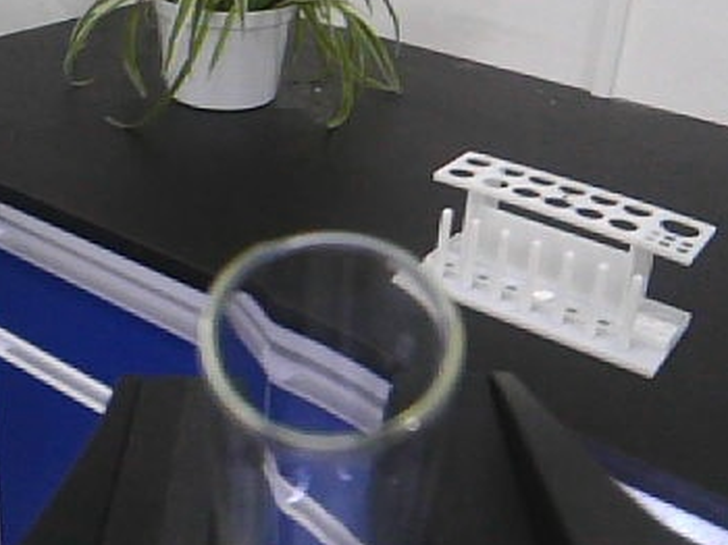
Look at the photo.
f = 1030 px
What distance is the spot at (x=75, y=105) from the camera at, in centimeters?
roughly 119.5 centimeters
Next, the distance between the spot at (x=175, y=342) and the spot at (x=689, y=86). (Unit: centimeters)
roughly 76.1 centimeters
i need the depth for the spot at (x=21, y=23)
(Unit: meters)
roughly 1.410 meters
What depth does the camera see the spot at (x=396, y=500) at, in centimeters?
roughly 8.3 centimeters
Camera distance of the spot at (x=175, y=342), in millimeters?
roughly 994 millimeters
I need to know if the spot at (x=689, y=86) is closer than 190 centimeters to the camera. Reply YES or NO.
YES
